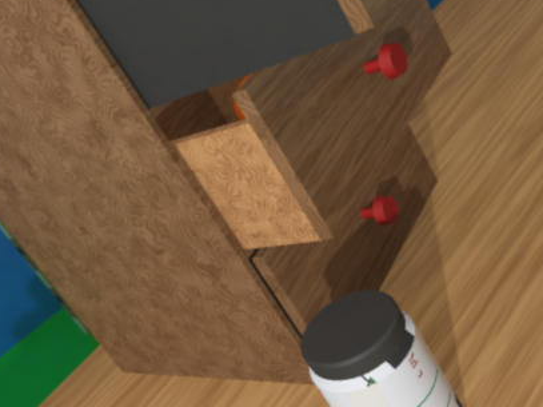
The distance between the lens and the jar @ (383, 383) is forty-five centimetres.
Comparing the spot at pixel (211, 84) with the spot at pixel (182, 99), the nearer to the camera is the spot at pixel (211, 84).
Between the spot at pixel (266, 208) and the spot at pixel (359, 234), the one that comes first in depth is the spot at pixel (266, 208).
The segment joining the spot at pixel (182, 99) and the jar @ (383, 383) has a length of forty-five centimetres.
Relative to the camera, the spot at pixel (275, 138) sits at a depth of forty-seven centimetres.
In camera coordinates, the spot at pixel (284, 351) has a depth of sixty centimetres.
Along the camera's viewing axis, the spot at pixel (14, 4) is forty-nine centimetres out.
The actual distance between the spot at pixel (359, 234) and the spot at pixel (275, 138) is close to twenty-one centimetres.
